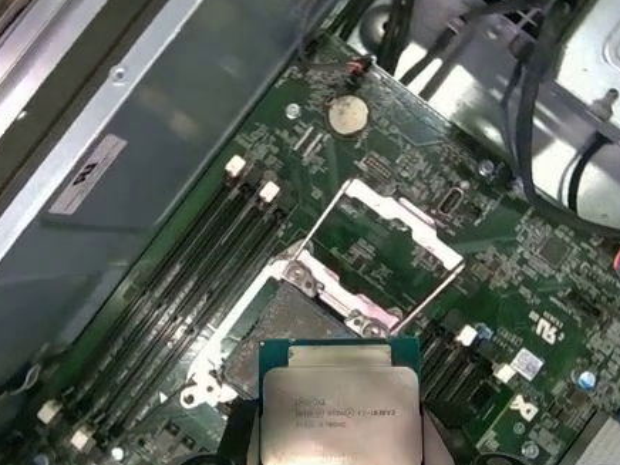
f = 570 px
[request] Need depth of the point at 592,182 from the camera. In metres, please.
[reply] 0.294 metres.
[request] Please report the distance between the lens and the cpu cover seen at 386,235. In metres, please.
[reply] 0.283 metres.
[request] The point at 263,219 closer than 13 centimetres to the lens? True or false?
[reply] False.
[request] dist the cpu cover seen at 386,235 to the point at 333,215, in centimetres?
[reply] 2.8 centimetres.
